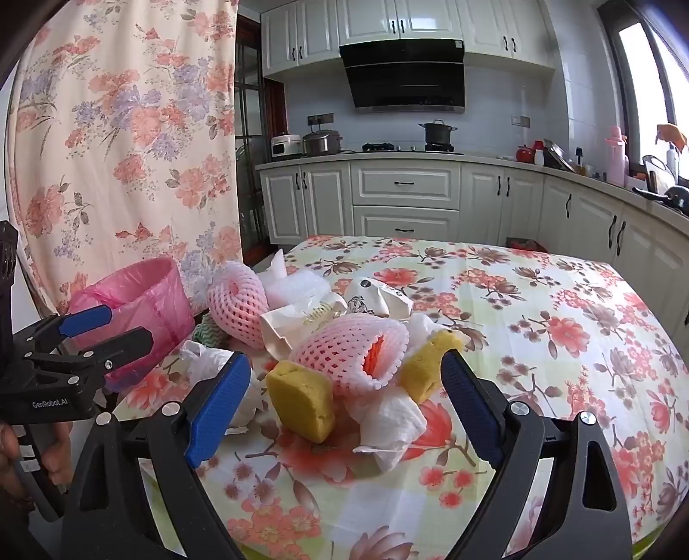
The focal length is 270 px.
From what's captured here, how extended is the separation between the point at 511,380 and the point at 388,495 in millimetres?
169

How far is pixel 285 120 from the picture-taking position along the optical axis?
2144mm

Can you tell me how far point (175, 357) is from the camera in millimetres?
298

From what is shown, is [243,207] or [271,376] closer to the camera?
[271,376]

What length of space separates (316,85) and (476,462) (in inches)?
104.71

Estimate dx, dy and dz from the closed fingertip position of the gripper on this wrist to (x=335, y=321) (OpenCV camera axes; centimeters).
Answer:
(-1.0, -0.4, 10.7)

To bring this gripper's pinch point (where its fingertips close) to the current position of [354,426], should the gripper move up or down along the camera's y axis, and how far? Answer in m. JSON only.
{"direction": "down", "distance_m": 0.088}

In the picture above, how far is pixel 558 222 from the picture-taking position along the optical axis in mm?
1120

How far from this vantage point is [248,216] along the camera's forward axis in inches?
87.46

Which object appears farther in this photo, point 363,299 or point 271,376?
point 363,299

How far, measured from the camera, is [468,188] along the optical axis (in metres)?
1.497

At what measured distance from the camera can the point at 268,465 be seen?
0.178 metres

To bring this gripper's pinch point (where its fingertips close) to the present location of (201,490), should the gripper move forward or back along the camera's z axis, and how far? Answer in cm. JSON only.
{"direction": "back", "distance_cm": 8.6}

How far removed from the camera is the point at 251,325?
0.925 ft

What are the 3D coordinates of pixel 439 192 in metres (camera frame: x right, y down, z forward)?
(0.605, -0.597, 1.580)

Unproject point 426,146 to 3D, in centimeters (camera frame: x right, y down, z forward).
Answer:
(58.3, -100.2, 168.2)

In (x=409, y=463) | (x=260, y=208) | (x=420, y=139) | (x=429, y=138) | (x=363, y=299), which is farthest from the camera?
(x=260, y=208)

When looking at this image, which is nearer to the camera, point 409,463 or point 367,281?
point 409,463

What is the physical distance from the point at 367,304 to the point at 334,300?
0.127 ft

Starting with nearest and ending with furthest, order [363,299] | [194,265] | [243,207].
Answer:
[363,299]
[194,265]
[243,207]

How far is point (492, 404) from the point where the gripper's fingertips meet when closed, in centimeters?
7.5

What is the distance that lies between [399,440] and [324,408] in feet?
0.195

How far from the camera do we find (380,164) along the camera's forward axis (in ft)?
5.333

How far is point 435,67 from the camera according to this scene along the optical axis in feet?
4.458

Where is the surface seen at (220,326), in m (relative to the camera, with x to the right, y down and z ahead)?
(-0.147, 0.049, 0.285)

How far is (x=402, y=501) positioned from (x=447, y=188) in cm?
172.0

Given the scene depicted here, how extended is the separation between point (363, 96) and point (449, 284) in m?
2.020
